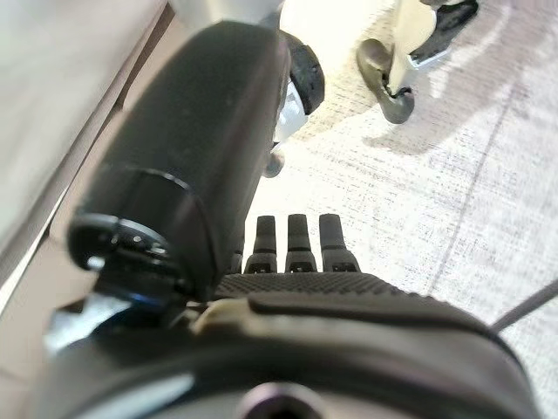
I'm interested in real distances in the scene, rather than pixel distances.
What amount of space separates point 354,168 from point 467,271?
32.1 cm

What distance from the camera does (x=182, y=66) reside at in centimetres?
6.9

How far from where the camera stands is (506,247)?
55.0 centimetres

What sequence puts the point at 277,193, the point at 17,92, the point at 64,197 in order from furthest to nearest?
the point at 277,193, the point at 64,197, the point at 17,92

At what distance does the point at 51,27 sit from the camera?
32.7 cm

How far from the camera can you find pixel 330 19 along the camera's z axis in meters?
0.620

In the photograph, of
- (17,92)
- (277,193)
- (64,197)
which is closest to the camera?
(17,92)

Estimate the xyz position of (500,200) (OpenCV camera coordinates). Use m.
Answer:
(0.515, -0.017, 0.557)

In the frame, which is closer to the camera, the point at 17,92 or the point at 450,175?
the point at 17,92

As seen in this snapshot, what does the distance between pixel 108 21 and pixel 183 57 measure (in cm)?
41.1

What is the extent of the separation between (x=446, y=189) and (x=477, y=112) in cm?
18.3

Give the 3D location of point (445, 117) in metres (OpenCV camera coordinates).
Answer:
(0.413, -0.199, 0.578)

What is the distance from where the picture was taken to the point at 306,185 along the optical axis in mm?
609

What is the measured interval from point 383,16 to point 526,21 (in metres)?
0.313

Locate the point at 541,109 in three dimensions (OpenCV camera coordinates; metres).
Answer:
(0.614, -0.213, 0.555)

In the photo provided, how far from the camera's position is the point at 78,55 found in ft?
1.156

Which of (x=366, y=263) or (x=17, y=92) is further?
(x=366, y=263)

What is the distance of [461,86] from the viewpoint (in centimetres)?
57.6

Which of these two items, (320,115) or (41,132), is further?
(320,115)

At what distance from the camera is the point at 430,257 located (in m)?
0.569

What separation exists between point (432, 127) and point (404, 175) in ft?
0.404

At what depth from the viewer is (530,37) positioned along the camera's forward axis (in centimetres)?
56.2

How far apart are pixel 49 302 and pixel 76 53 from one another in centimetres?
47.0
